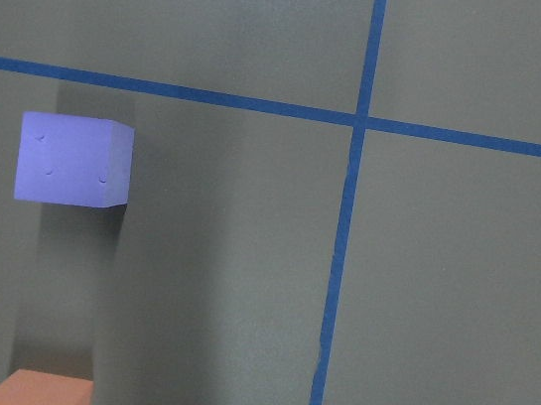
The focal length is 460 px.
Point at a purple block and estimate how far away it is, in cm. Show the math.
Position in the image: (74, 159)
Endpoints: (19, 155), (130, 166)
Apparent size = √((130 − 19)² + (166 − 155)²) = 112 px
True size ≈ 7.9 cm
Distance from the camera = focal length × true size ÷ apparent size = 460 × 7.9 ÷ 112 = 32.4 cm
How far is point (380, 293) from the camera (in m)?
0.371
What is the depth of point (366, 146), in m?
0.373
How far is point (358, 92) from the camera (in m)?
0.373
